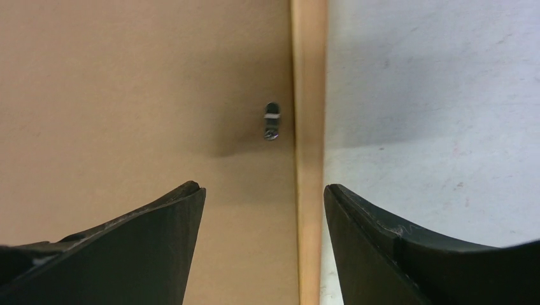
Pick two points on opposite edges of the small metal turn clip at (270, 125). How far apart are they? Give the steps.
Real span ≈ 2.3 cm
Endpoints: (269, 140), (273, 101)
Span in pixels = sqrt((273 - 269)^2 + (140 - 101)^2) = 39 px
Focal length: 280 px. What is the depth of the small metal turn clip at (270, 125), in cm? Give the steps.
Depth = focal length * real span / span in pixels = 280 * 2.3 / 39 = 16.5 cm
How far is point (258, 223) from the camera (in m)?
0.20
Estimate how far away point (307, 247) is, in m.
0.20
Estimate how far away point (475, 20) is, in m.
0.13
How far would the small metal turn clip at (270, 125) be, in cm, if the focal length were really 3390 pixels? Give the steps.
Depth = focal length * real span / span in pixels = 3390 * 2.3 / 39 = 199.9 cm
